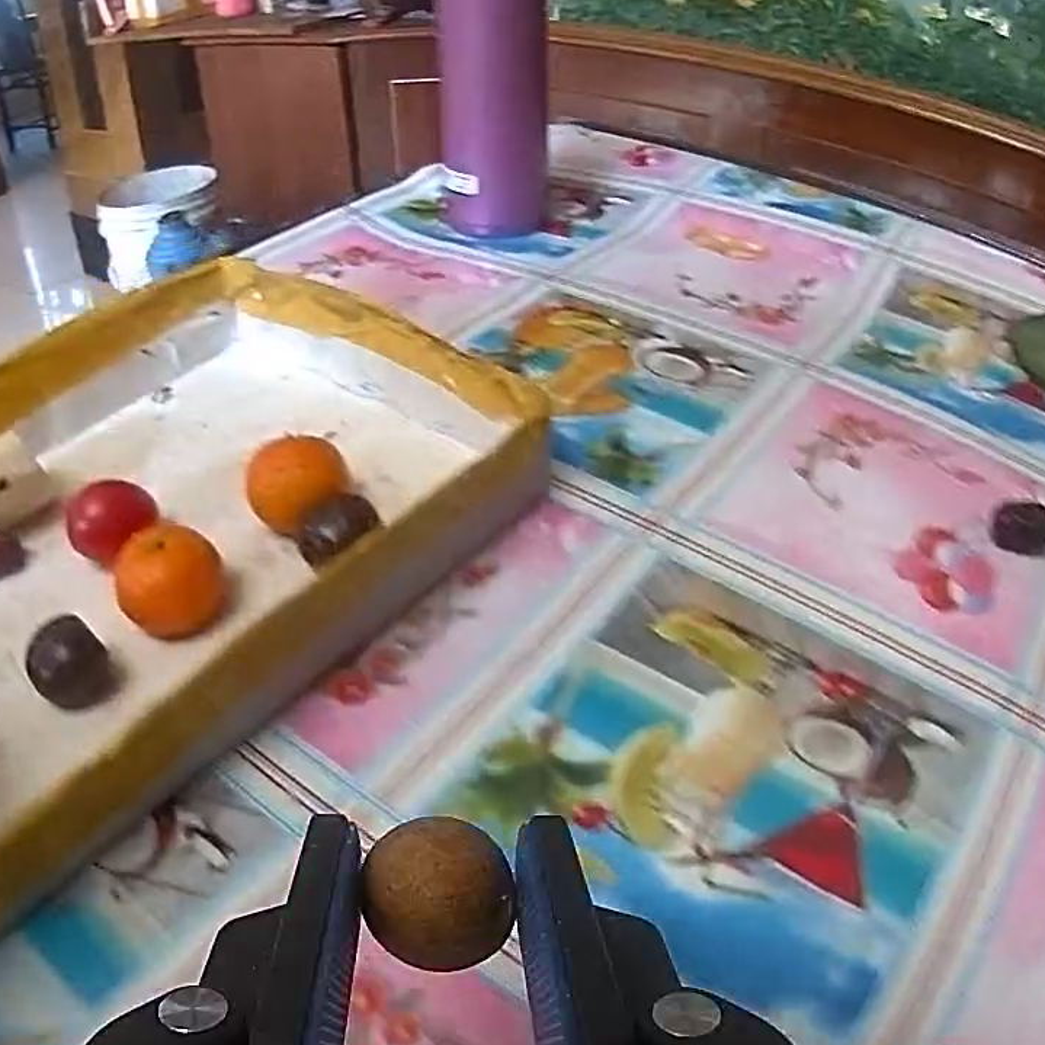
For a person standing where the camera is and facing the same way, which hand, right or left, is farther from the orange near <170, 574>? Answer: right
If a tool sweeps the orange near <170, 574> leftward in the camera image, does the orange near <170, 574> get closer to the brown round fruit near <436, 882>? Answer: no
Scanning the photo from top to bottom, which of the orange near <170, 574> or the brown round fruit near <436, 882> would you reach last? Answer: the brown round fruit
If someone said the brown round fruit near <436, 882> is farther from the camera than the orange near <170, 574>, would they be wrong or right? Answer: wrong
